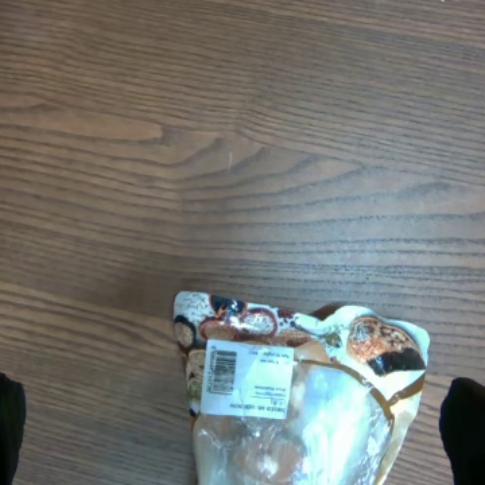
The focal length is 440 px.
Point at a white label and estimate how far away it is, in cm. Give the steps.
Position in the image: (247, 369)
Opposite edges: (203, 376), (289, 385)
Span in pixels = √((289 - 203)² + (385 - 376)²) = 86 px
True span ≈ 4.7 cm
Depth = focal length × true span / span in pixels = 440 × 4.7 / 86 = 24.0 cm
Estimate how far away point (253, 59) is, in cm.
28.4
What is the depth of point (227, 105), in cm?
28.3
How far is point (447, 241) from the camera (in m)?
0.27
